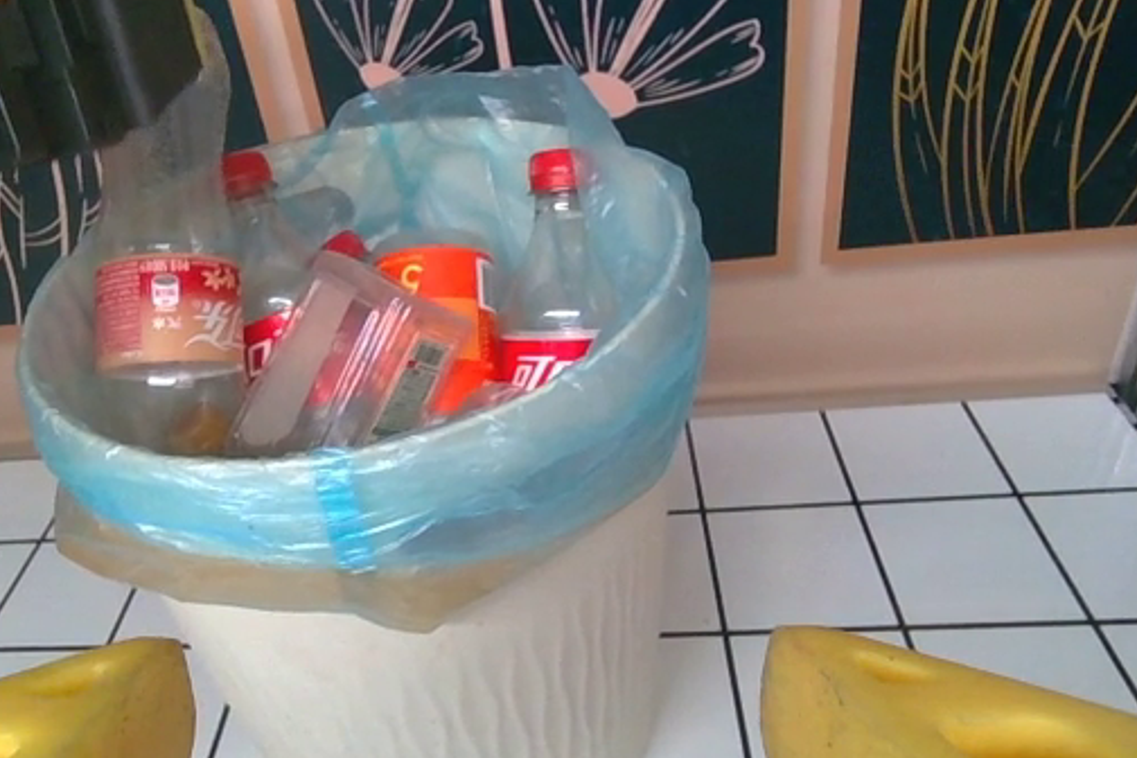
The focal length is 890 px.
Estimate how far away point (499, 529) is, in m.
0.261
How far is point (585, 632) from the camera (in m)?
0.343
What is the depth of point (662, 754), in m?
0.471
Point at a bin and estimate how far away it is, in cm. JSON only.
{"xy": [434, 707], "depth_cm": 32.9}
